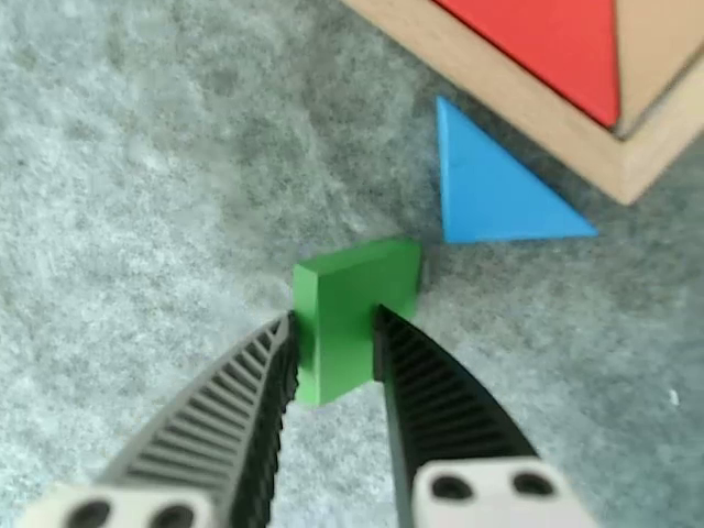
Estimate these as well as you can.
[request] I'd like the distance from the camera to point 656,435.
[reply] 5.6 in
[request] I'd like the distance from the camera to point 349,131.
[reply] 4.9 in
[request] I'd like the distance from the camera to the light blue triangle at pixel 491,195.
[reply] 4.8 in
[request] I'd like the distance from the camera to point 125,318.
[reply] 5.6 in
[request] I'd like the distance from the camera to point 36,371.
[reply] 6.1 in
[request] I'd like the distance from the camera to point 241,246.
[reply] 5.3 in
